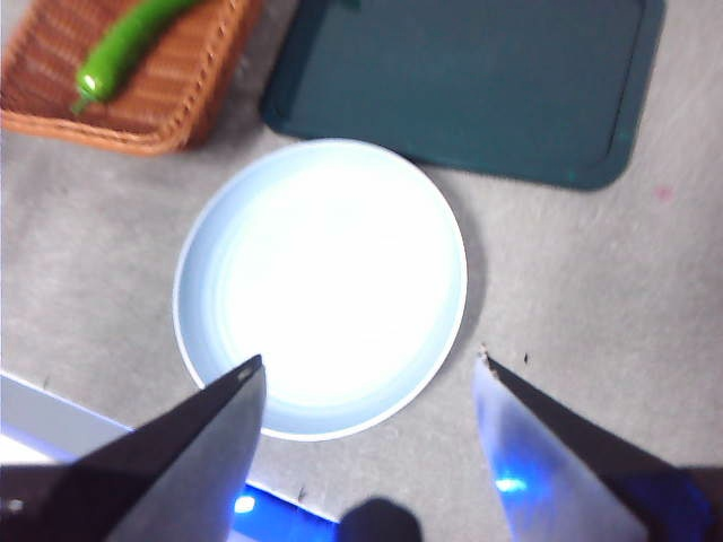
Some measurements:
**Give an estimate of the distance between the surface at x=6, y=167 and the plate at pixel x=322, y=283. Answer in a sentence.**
The plate at pixel x=322, y=283 lies at a distance from the surface at x=6, y=167 of about 0.323 m.

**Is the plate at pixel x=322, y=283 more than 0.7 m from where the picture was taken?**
no

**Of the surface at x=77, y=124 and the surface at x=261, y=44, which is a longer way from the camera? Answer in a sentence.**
For the surface at x=77, y=124 versus the surface at x=261, y=44, the deeper object is the surface at x=261, y=44.

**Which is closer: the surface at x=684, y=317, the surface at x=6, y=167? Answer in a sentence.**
Of the surface at x=684, y=317 and the surface at x=6, y=167, the shallower in depth is the surface at x=684, y=317.

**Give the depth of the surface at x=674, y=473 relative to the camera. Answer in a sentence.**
The z-distance from the camera to the surface at x=674, y=473 is 0.061 m.

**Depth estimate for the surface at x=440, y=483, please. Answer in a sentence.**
The surface at x=440, y=483 has a depth from the camera of 0.303 m.

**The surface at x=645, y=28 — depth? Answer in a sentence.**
The camera sees the surface at x=645, y=28 at a depth of 0.340 m.

